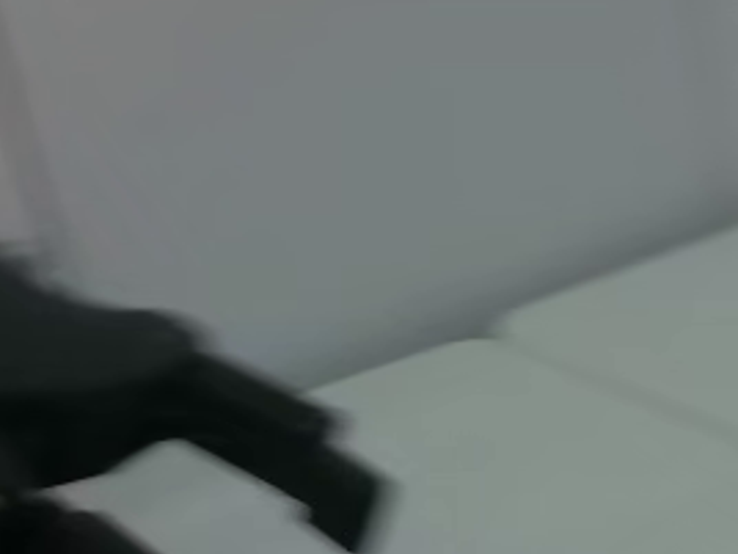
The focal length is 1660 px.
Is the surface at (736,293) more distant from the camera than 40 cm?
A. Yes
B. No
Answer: A
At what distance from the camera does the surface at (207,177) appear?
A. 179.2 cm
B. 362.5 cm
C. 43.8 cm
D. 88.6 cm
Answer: D
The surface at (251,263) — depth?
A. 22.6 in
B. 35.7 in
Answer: B
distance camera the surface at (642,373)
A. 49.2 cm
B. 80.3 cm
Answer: B
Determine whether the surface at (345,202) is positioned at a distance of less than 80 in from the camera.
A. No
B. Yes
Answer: B
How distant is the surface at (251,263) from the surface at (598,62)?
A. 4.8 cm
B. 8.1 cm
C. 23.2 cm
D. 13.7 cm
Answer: C
